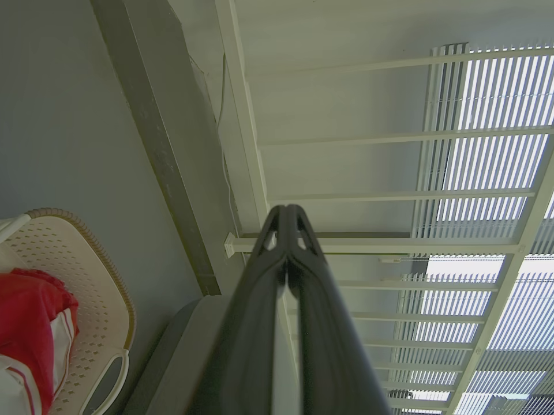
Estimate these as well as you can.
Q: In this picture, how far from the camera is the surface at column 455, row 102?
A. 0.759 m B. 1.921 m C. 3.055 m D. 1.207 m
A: A. 0.759 m
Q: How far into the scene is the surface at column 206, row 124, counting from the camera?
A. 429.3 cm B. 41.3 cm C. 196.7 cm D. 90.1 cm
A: D. 90.1 cm
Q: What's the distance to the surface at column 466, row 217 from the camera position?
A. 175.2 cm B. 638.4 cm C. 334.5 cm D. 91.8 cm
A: D. 91.8 cm
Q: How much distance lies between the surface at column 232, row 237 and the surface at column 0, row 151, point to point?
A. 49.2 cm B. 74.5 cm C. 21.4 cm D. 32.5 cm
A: B. 74.5 cm
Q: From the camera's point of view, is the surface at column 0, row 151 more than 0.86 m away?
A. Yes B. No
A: B. No
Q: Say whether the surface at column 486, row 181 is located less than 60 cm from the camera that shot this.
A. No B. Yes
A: A. No
